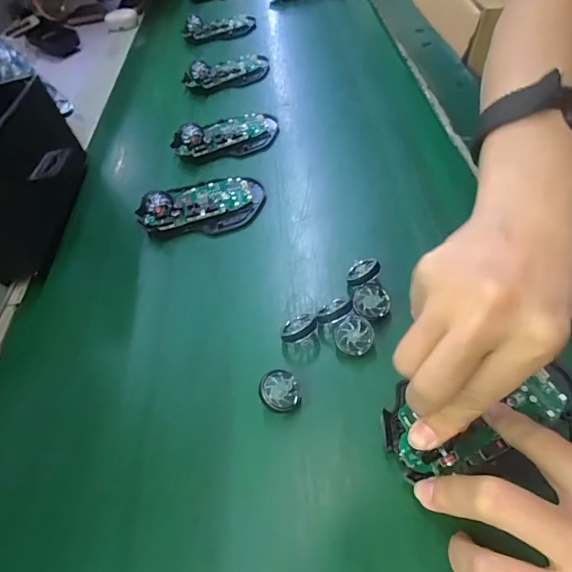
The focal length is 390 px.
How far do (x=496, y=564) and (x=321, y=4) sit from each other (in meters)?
0.800

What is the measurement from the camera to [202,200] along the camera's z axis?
37.1 centimetres

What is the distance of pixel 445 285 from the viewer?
169 mm

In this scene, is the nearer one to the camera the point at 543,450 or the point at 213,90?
the point at 543,450

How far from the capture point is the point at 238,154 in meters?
0.423

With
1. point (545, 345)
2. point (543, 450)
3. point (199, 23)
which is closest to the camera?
point (545, 345)

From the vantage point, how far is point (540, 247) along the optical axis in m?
0.167

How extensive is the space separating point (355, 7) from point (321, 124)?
357 millimetres

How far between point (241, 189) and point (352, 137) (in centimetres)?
17.6

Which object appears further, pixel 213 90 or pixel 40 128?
pixel 213 90

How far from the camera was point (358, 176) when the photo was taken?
43.8 centimetres

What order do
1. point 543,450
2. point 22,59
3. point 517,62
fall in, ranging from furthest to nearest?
1. point 22,59
2. point 517,62
3. point 543,450

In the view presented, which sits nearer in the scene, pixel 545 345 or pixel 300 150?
pixel 545 345

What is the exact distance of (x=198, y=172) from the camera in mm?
432

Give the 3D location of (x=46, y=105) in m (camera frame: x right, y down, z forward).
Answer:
(-0.243, -0.183, 0.397)

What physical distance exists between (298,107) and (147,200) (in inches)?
9.47

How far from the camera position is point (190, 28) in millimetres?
653

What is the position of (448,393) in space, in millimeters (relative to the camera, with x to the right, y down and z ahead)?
(70, 47, 169)

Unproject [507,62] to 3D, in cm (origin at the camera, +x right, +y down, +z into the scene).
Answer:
(15.9, -16.0, 28.1)

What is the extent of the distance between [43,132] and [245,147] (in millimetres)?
208

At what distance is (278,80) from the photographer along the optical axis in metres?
0.516

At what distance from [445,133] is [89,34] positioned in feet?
2.335

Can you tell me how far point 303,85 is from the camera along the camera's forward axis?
511 millimetres
